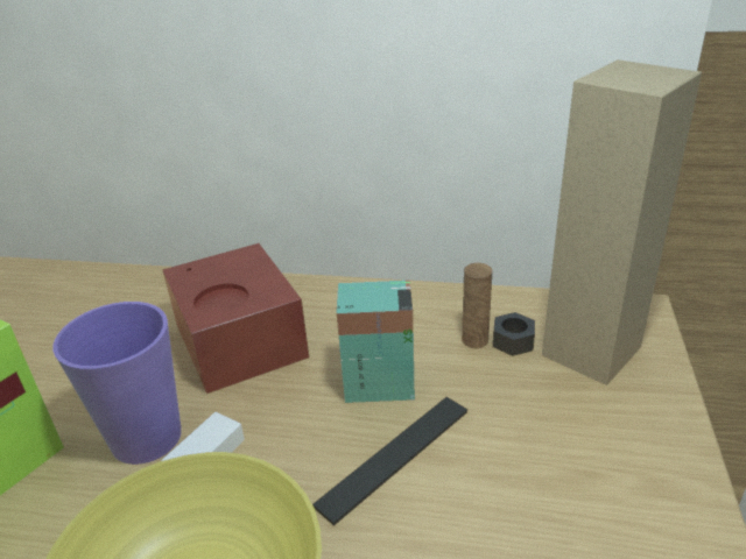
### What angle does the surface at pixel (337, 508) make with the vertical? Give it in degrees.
89°.

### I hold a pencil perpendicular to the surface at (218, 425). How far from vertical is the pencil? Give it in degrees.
0°.

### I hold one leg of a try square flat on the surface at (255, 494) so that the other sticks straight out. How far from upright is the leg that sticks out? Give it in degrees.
51°.

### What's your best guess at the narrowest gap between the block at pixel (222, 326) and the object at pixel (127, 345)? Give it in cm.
2.9 cm.

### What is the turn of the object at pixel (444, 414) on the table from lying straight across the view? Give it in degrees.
45°.

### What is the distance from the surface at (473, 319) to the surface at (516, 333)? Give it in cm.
4.3 cm.

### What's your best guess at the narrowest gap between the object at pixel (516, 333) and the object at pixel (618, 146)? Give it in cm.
1.0 cm.

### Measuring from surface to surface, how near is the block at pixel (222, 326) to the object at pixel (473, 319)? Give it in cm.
14.9 cm.

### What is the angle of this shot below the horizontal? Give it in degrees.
33°.

